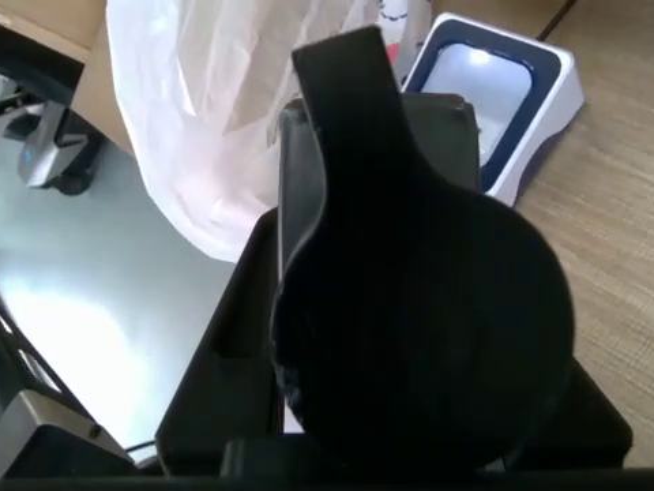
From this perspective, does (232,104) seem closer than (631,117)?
No

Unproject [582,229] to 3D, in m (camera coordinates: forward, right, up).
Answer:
(0.300, 0.171, 0.011)

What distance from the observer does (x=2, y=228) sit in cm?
241.3

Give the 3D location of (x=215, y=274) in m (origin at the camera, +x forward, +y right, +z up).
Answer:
(1.556, -0.388, -0.102)

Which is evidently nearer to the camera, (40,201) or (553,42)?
(553,42)

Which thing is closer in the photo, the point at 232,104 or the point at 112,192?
the point at 232,104

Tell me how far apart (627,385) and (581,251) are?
87mm

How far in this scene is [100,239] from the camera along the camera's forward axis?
1.931 metres

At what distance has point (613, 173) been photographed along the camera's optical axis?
0.970 feet

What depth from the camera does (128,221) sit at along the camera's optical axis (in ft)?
6.074

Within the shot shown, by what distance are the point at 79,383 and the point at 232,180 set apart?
72.71 inches

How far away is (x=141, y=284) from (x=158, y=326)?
0.664ft

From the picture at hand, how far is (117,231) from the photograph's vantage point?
187.8 centimetres

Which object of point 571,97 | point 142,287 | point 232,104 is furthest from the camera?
point 142,287

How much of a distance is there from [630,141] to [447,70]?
0.128 meters

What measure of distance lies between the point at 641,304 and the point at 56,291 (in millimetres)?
2300

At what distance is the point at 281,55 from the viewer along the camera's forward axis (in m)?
0.432

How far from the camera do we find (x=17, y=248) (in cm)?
229.2

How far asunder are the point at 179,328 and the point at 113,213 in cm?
66.2

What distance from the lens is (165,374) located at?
1611 mm

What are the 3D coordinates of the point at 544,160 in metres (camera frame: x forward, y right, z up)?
(0.317, 0.154, 0.060)

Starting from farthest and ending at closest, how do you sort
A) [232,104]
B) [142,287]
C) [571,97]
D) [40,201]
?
[40,201], [142,287], [232,104], [571,97]

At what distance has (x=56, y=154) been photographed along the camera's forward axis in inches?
72.22
